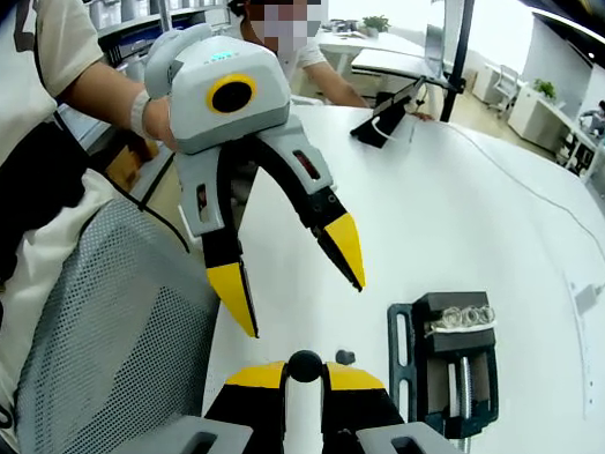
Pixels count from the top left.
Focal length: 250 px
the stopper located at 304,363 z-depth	11.3 centimetres
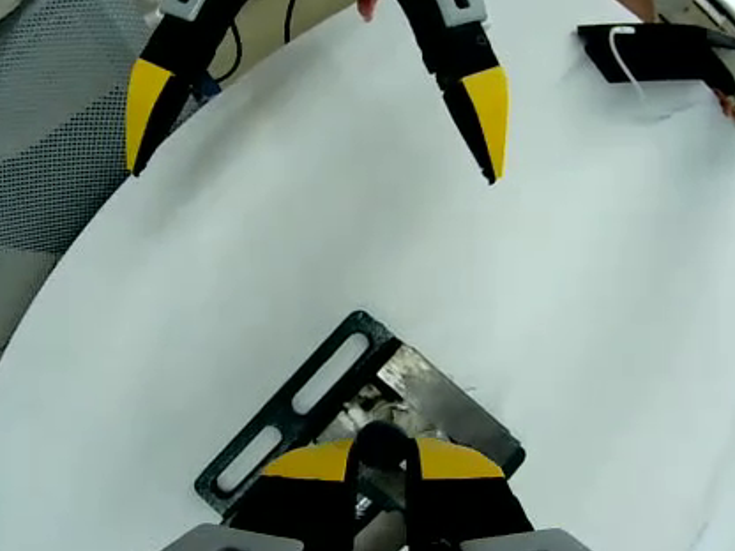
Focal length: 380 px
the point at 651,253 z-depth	23.1 centimetres
